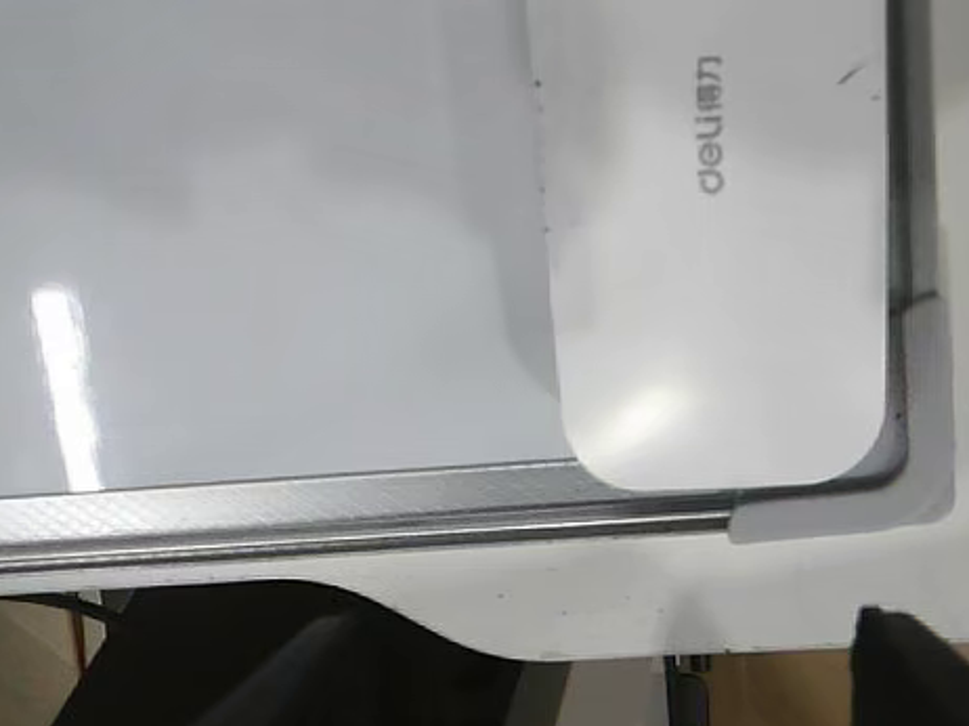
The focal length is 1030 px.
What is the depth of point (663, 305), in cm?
18.7
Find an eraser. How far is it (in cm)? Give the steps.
Position in the image: (718, 231)
Edges: (548, 246), (886, 242)
Size in the image = √((886 - 548)² + (246 - 242)²) = 338 px
Actual size ≈ 6.0 cm
Distance = focal length × actual size / size in the image = 1030 × 6.0 / 338 = 18.3 cm
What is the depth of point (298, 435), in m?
0.232
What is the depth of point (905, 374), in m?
0.211
